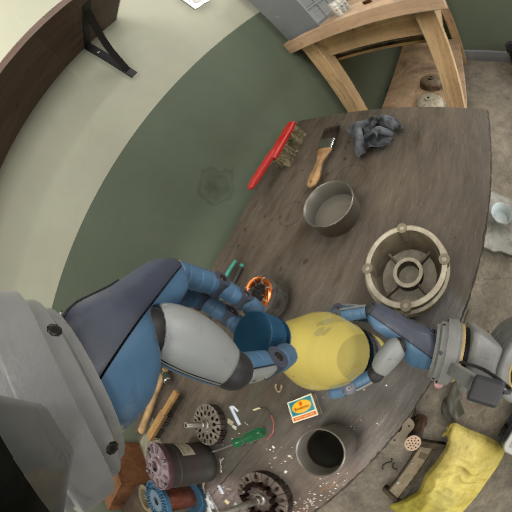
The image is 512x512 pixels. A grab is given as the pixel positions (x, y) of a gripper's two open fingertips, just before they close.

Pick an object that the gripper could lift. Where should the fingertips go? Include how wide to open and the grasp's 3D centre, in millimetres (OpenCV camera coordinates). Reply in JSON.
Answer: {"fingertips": [[246, 428], [255, 447]], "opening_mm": 45, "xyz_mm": [-10, 354, 354]}

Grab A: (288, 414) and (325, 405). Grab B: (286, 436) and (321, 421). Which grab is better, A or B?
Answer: A

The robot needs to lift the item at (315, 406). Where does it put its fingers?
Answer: [[288, 421], [325, 393]]

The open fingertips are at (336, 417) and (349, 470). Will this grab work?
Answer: Yes

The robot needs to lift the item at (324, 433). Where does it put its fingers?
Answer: [[320, 421], [349, 464]]

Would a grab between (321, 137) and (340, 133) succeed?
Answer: No

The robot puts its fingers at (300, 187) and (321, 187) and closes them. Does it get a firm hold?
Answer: No

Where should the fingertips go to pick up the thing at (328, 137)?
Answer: [[314, 157], [334, 153]]

